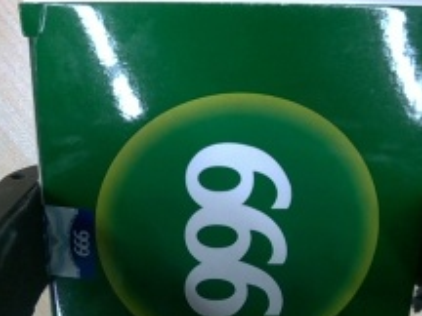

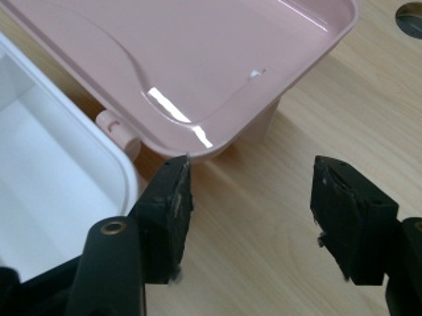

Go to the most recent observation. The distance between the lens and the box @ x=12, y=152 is 0.153 metres.
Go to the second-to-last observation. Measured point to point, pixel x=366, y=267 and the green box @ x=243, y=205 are 0.026 metres apart.
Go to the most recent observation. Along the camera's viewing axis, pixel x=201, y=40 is 0.177 metres out.
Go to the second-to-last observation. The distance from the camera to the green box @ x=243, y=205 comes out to 0.076 metres.
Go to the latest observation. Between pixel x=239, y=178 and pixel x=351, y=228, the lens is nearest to pixel x=351, y=228.
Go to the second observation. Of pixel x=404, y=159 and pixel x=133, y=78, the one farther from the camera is pixel x=404, y=159.
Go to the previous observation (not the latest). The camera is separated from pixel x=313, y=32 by 0.066 metres.
